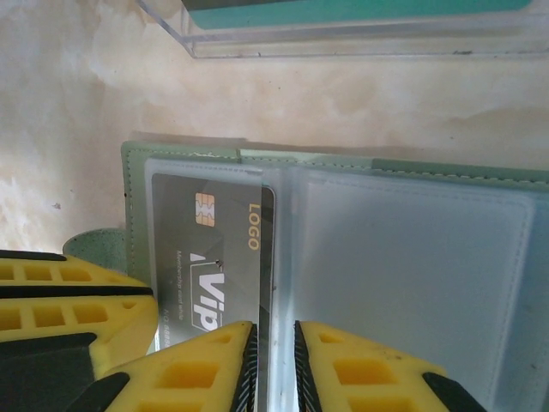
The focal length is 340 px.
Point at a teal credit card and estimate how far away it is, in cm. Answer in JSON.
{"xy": [210, 15], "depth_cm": 9.7}
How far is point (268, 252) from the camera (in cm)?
10.6
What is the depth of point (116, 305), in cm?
11.7
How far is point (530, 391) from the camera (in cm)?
7.9
